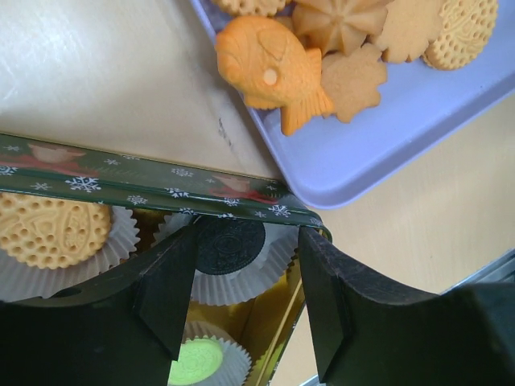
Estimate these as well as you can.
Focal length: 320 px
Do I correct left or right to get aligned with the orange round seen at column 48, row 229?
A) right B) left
B
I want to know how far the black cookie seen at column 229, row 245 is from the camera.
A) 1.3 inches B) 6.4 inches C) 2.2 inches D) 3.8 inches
B
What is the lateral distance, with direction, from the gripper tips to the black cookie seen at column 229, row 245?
0.4 inches to the left
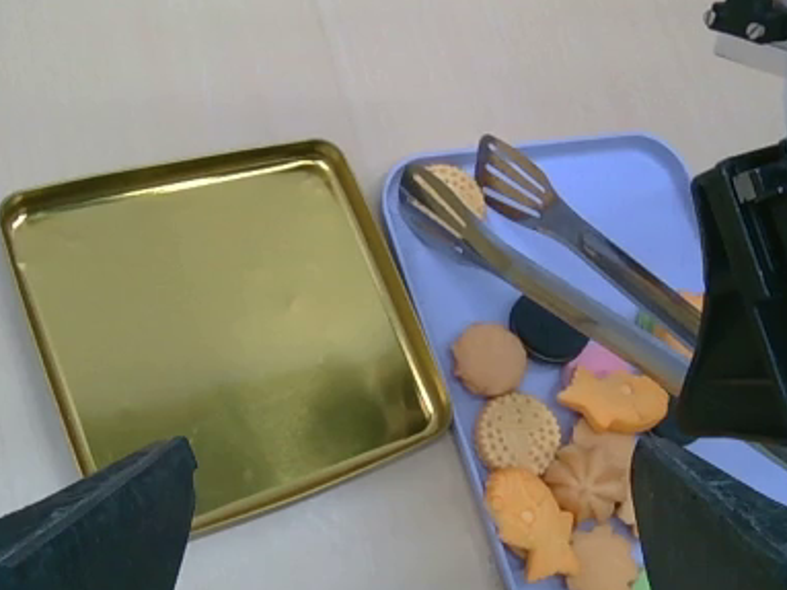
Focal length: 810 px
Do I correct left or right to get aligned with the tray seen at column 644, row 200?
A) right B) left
A
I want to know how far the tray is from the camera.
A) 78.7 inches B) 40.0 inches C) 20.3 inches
C
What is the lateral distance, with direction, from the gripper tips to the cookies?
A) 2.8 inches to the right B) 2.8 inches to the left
A
